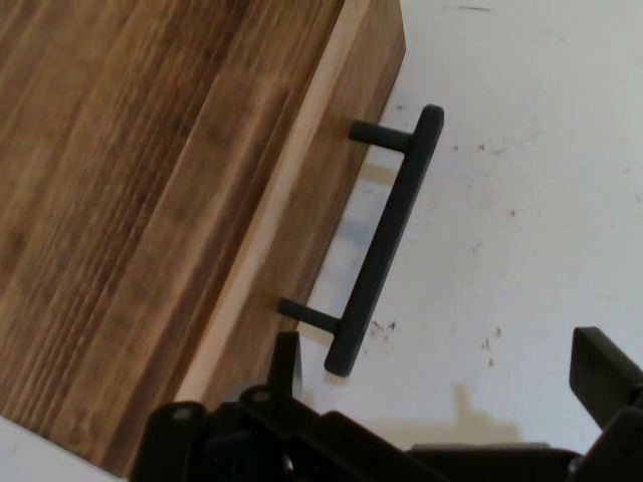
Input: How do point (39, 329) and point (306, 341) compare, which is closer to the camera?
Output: From the camera's viewpoint, the closer of point (39, 329) and point (306, 341) is point (39, 329).
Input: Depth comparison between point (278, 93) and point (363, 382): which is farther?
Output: Given point (278, 93) and point (363, 382), the farther one from the lens is point (363, 382).
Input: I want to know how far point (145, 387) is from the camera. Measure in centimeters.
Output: The range from the camera to point (145, 387) is 31.4 cm.
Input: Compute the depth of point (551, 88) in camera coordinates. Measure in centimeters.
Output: The camera is separated from point (551, 88) by 45.1 cm.
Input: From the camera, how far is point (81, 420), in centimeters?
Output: Point (81, 420) is at a depth of 31.2 cm.
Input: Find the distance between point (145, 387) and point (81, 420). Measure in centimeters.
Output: The 3D distance between point (145, 387) and point (81, 420) comes to 3.5 cm.
